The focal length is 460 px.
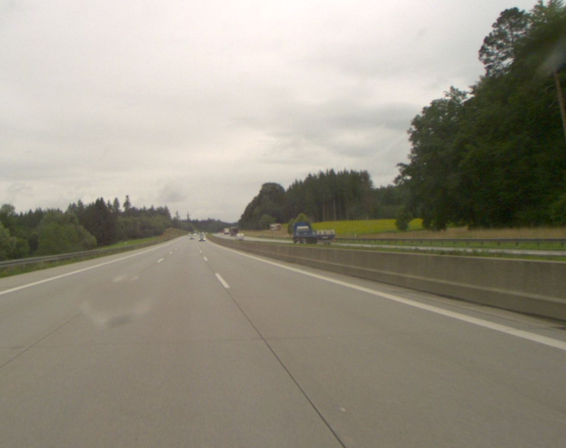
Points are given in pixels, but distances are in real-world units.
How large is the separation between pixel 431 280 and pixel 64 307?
31.1 feet

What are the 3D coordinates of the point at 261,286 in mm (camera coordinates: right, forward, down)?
(-862, 15102, 2087)

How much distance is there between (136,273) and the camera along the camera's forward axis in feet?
71.7

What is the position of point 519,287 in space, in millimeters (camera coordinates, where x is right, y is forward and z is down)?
(4210, 9623, 1219)

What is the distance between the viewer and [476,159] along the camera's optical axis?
77.7 m

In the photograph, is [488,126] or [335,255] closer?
[335,255]

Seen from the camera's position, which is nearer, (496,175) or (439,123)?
(496,175)

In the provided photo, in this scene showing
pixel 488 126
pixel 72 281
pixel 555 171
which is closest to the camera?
pixel 72 281

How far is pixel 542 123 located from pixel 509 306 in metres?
71.3

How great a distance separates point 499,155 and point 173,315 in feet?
236

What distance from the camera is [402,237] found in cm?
6453

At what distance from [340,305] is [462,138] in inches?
2911

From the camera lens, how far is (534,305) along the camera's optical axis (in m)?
9.19

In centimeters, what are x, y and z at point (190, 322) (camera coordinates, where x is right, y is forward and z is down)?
(-195, 898, 199)

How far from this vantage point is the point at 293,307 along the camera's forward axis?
35.1 feet

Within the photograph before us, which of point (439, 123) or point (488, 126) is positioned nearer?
point (488, 126)

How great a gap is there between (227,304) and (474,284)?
17.9 feet

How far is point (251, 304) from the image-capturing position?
11.3 m

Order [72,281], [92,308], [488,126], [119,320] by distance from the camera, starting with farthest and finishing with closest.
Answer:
[488,126]
[72,281]
[92,308]
[119,320]

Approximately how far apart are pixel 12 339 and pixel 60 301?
4.95m

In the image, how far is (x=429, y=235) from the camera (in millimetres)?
61015

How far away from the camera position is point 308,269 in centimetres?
2236

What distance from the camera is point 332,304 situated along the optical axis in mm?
11132
